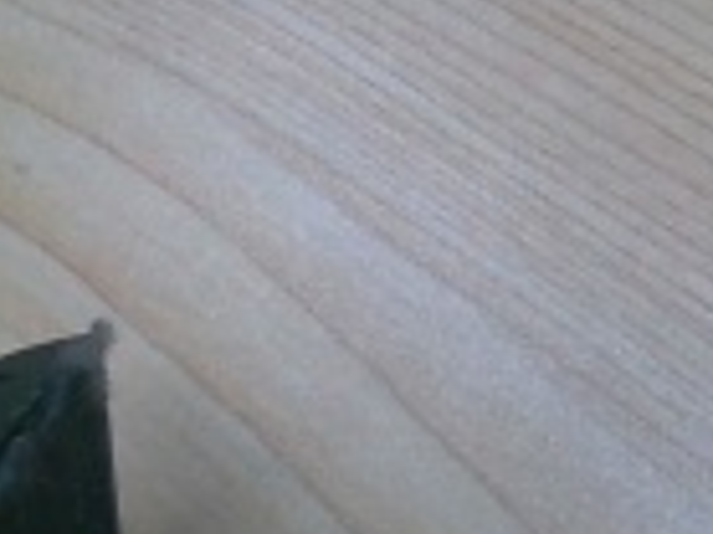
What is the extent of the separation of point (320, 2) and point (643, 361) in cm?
6.2

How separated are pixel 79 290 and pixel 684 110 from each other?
2.79 inches

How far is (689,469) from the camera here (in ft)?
0.344

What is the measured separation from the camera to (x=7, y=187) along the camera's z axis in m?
0.128

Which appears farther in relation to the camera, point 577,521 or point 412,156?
point 412,156

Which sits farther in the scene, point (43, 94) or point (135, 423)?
point (43, 94)

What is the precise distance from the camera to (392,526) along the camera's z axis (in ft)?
0.341

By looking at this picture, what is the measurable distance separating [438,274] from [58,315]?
0.040 meters

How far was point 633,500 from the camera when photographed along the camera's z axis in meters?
0.104

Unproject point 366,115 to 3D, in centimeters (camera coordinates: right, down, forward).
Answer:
(0.1, -1.7, 13.1)

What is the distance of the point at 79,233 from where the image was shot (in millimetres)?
124

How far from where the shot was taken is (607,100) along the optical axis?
0.130 m

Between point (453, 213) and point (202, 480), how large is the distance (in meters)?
0.040

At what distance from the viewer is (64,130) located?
0.132m

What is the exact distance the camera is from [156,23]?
14.0 cm

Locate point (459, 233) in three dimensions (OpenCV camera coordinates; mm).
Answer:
(11, -4, 121)

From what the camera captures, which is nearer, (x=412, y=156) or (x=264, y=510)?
(x=264, y=510)

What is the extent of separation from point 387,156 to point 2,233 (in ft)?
0.142

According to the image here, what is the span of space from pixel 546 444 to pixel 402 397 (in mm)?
15

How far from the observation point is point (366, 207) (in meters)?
0.124

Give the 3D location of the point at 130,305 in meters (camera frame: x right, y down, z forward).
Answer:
(-0.023, 0.004, 0.119)
